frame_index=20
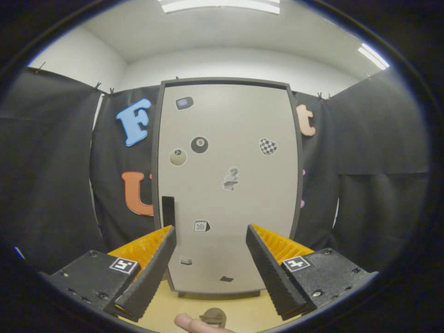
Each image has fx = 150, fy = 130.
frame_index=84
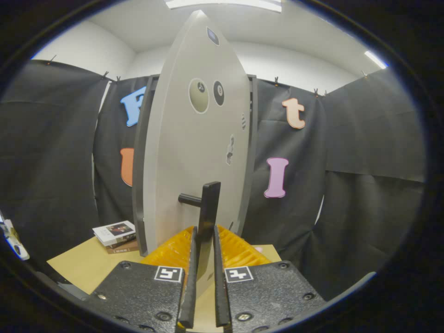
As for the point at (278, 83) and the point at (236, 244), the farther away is the point at (278, 83).
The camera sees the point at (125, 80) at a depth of 37.6 in.
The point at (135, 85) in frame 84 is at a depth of 37.6 in.
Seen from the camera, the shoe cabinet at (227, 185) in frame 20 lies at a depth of 14.3 in.
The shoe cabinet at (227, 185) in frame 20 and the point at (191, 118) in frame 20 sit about 8.5 in from each other.
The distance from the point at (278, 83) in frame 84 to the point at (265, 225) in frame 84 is 41.1 in.
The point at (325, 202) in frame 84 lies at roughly 30.3 in from the camera.
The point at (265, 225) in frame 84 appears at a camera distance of 32.6 in.
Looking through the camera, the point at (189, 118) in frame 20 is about 14.4 in away.
